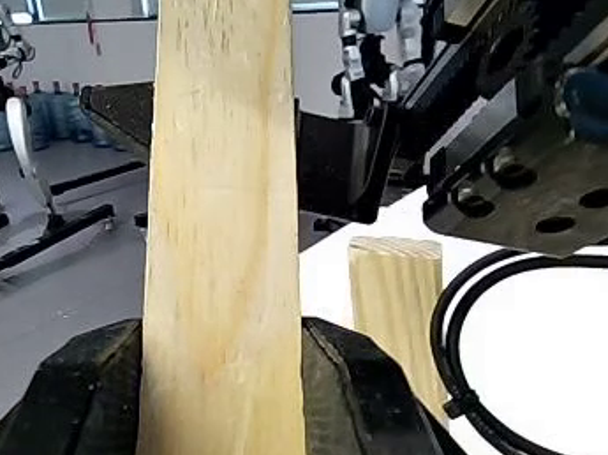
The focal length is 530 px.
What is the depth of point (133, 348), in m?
0.089
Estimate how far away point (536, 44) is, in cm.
10.5
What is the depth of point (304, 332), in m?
0.091
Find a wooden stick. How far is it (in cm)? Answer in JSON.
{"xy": [222, 392], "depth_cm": 9.0}
